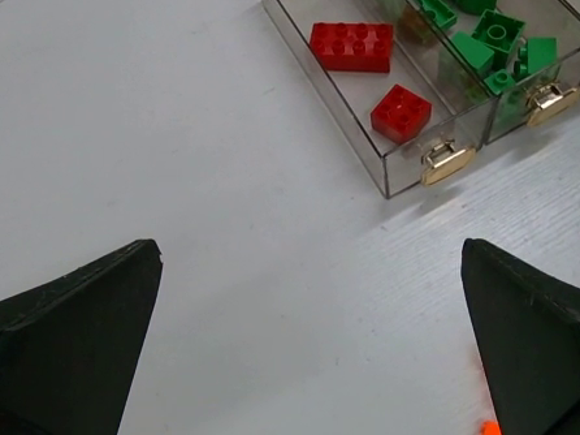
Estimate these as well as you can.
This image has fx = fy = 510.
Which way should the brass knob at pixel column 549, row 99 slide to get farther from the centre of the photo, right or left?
right
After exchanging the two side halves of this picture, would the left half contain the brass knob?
yes
